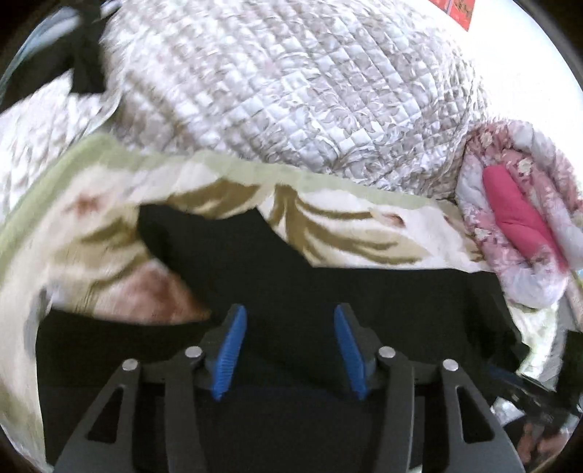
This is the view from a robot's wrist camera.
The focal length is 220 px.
(1) How far is the spot at (265, 138) to the spot at (243, 66)? Report lengths in inches. Reply in plain English.
Solution: The direct distance between the spot at (265, 138) and the spot at (243, 66) works out to 5.8 inches.
(2) Find the depth of the spot at (243, 66). Report lengths in inches. Reply in plain English.
Solution: In this image, the depth of the spot at (243, 66) is roughly 11.4 inches.
(3) Distance to the spot at (422, 94) exceeds distance to the spot at (159, 182) by how much? Report lengths in inches. Reply in plain English.
Solution: The additional distance from the camera to the spot at (422, 94), beyond the spot at (159, 182), is 2.9 inches.
(4) Looking at this photo, what's the depth of the spot at (265, 138)? Report lengths in inches. Reply in plain English.
Solution: From the viewpoint of this photo, the spot at (265, 138) is 14.5 inches away.
(5) What's the z-distance of the spot at (399, 112) from the camera? Report lengths in inches. Reply in plain English.
Solution: In camera coordinates, the spot at (399, 112) has a depth of 13.7 inches.
(6) Measure the straight-line distance from the spot at (312, 216) to the spot at (159, 182). Report lengths in inches. Reply in plain English.
Solution: Straight-line distance, the spot at (312, 216) to the spot at (159, 182): 8.6 inches.
(7) Need depth of the spot at (312, 216) from the camera. Report lengths in inches. Reply in plain English.
Solution: The distance between the lens and the spot at (312, 216) is 12.7 inches.
